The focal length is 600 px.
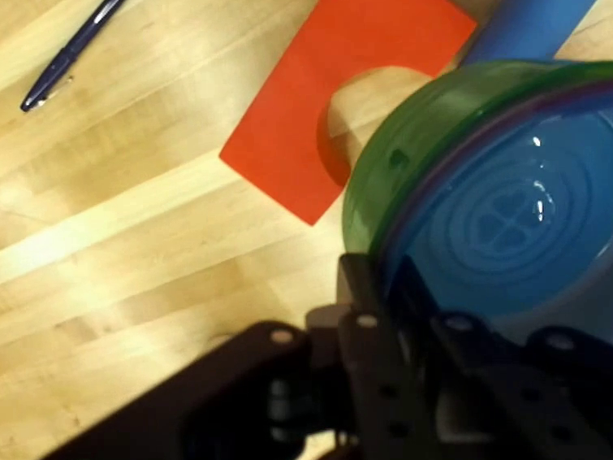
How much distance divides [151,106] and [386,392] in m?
0.36

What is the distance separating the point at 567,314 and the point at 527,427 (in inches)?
5.80

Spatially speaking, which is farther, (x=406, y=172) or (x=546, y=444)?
(x=406, y=172)

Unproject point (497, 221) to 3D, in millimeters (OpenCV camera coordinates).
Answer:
(68, -3, 217)

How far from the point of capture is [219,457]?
100 mm

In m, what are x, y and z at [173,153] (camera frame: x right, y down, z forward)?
(-0.096, -0.055, 0.424)

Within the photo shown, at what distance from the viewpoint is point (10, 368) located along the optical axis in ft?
1.81

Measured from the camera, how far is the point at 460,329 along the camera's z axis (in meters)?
0.13

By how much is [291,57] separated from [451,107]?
192 millimetres

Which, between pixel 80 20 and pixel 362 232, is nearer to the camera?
pixel 362 232

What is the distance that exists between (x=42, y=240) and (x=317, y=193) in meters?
0.25

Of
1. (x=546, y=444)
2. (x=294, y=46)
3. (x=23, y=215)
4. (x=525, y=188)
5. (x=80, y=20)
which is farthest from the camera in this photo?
(x=23, y=215)

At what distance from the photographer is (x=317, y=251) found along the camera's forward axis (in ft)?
1.41

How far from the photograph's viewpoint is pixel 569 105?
145 millimetres

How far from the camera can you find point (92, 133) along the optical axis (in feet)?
1.42

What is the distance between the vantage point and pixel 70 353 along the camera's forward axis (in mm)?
525

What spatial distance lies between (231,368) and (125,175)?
0.36m

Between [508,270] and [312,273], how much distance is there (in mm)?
223

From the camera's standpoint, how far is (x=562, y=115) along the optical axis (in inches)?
5.74

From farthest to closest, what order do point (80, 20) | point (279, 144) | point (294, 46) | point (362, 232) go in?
point (80, 20) > point (279, 144) > point (294, 46) > point (362, 232)

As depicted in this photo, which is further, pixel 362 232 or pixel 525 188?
pixel 525 188

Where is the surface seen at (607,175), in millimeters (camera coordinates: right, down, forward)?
(101, -18, 207)

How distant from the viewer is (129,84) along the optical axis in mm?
410
